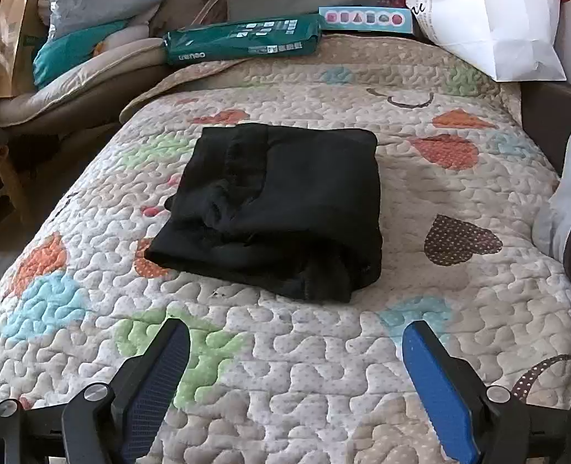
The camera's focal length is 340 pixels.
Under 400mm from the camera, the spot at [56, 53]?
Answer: nope
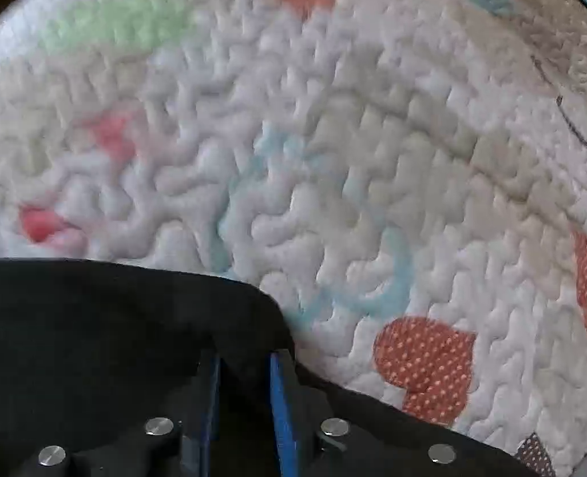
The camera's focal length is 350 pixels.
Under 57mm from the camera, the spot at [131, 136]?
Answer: nope
